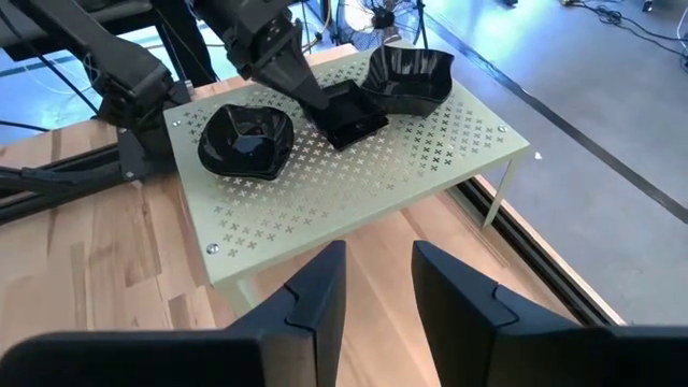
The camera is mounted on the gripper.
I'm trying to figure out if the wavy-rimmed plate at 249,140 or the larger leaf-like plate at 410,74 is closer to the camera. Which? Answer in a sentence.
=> Of the wavy-rimmed plate at 249,140 and the larger leaf-like plate at 410,74, the one in front from the camera's view is the wavy-rimmed plate.
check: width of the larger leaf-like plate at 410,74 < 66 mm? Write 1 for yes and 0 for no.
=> 0
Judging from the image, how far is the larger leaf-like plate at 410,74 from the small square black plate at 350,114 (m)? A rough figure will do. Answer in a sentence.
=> The Euclidean distance from the larger leaf-like plate at 410,74 to the small square black plate at 350,114 measures 0.09 m.
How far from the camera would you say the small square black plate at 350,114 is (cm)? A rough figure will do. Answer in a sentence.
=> From the viewpoint of this photo, the small square black plate at 350,114 is 35 cm away.
